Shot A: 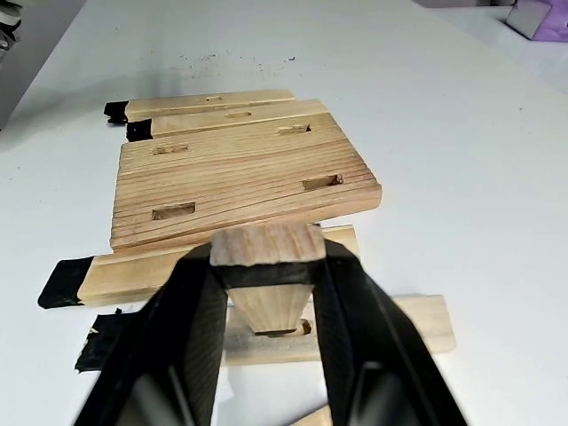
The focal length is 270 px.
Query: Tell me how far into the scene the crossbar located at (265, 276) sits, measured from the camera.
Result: 7.8 centimeters
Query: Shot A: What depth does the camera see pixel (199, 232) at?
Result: 21.3 centimeters
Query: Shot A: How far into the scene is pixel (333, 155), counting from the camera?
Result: 26.7 centimeters
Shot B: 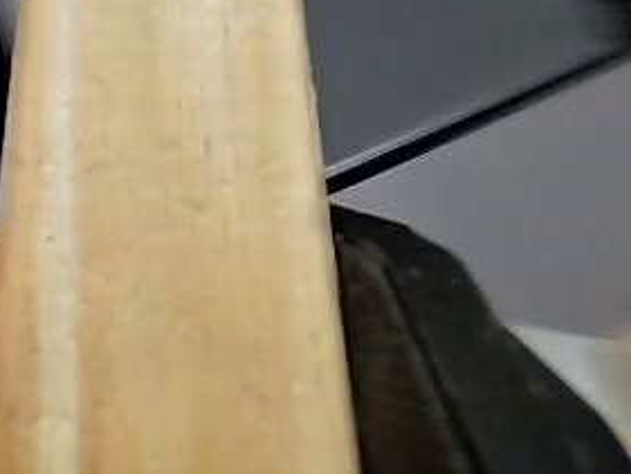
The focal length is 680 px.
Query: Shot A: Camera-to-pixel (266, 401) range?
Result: 15.7 centimeters
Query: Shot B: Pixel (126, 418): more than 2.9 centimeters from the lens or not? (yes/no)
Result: yes
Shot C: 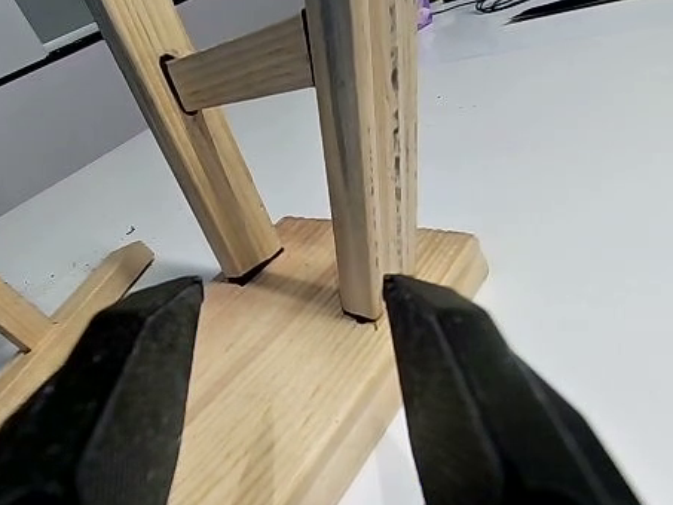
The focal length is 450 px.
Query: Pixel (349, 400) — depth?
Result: 16.1 centimeters
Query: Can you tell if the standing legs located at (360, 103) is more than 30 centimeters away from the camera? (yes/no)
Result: no
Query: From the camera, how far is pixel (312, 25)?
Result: 13.9 centimeters
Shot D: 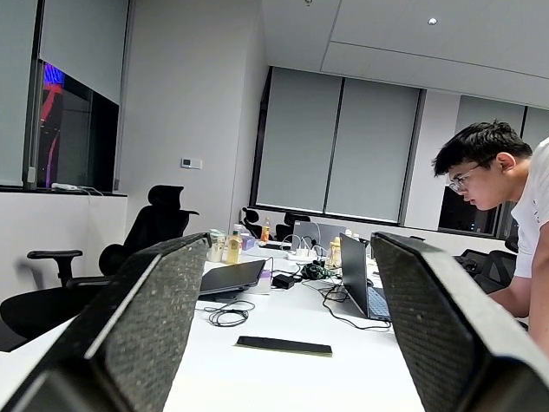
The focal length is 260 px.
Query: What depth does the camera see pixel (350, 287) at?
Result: 95.0 centimeters
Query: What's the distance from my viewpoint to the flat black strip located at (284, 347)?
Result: 56.9 centimeters
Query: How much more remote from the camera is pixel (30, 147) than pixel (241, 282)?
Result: 65.8 centimeters
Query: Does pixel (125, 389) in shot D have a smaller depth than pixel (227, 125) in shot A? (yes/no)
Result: yes
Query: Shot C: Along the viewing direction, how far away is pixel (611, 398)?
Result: 15.0 centimeters
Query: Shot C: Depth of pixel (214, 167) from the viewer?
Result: 22.8 centimeters
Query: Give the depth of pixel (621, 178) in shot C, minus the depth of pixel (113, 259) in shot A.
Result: 4.3 centimeters
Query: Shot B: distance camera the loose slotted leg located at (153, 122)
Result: 7.5 centimeters
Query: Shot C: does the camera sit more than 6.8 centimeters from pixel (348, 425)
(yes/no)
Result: yes
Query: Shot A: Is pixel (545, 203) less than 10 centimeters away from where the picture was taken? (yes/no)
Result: no
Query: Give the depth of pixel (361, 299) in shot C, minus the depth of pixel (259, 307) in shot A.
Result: 8.6 centimeters
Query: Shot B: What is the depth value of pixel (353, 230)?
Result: 7.9 centimeters
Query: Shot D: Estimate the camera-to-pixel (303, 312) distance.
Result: 77.0 centimeters
